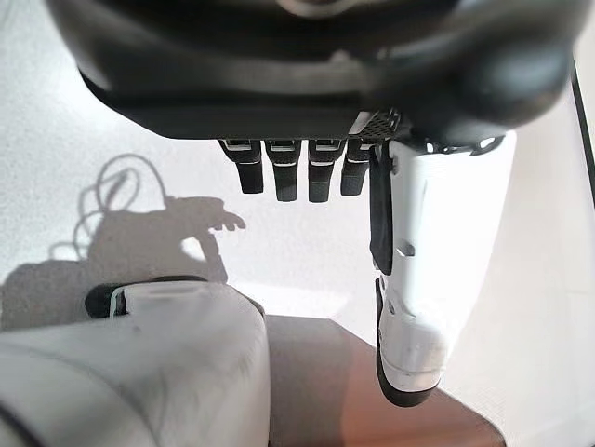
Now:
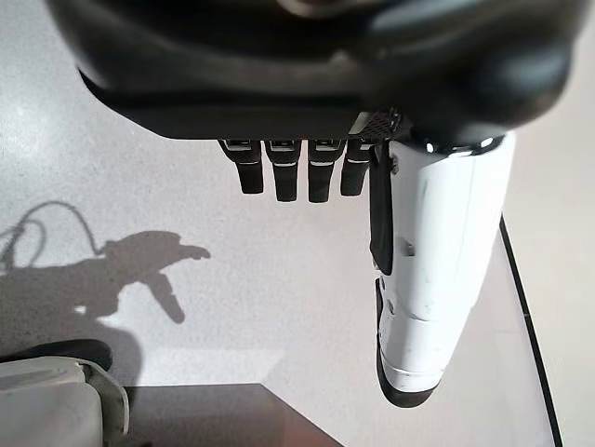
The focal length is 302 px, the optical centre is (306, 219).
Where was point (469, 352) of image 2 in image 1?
[536, 310]
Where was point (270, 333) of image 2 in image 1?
[338, 278]
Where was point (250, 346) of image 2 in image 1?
[322, 288]
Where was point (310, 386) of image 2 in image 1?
[374, 326]
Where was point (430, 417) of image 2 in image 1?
[489, 366]
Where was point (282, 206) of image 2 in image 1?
hidden
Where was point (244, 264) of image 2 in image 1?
[315, 215]
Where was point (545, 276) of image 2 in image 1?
out of view
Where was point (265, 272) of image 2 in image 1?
[334, 222]
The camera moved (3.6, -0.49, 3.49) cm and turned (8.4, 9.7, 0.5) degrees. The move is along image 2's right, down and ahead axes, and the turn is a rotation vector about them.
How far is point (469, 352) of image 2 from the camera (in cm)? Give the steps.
Match in image 1: (536, 310)
Lens distortion: small
Corrected for the turn = (536, 310) rotated by (-8.4, -9.7, -0.5) degrees = (474, 346)
Parallax in y = 346 − 352 = -6 px, too small to triangulate
Depth by eye ≈ 106.2 cm
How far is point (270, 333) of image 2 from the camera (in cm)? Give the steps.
Match in image 1: (338, 278)
Lens distortion: small
Corrected for the turn = (338, 278) rotated by (-8.4, -9.7, -0.5) degrees = (288, 325)
Parallax in x = 288 − 270 = 18 px
Pixels from centre = 288 − 306 = -18 px
Depth = (focal length × move right − pixels from centre × move ahead) ÷ parallax = (302 × 3.6 − (-18) × 3.49) ÷ 18 = (1087.2 − (-62.82)) ÷ 18 = 1150.02 ÷ 18 = 63.9 cm
